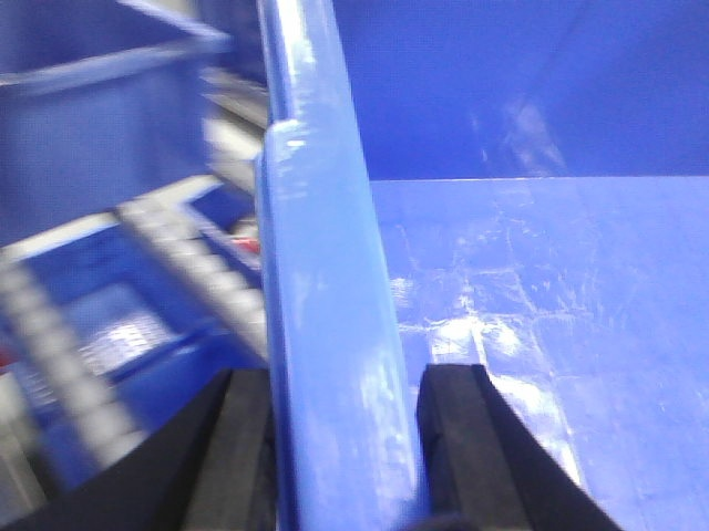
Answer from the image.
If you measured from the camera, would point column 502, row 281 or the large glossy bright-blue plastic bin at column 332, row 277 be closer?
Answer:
large glossy bright-blue plastic bin at column 332, row 277
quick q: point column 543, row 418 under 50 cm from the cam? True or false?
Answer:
true
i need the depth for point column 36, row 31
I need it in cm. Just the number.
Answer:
72.4
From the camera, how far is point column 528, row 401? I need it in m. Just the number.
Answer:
0.269
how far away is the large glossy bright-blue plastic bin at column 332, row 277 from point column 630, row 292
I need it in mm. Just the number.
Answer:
262
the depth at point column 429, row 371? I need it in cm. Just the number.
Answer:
10.3
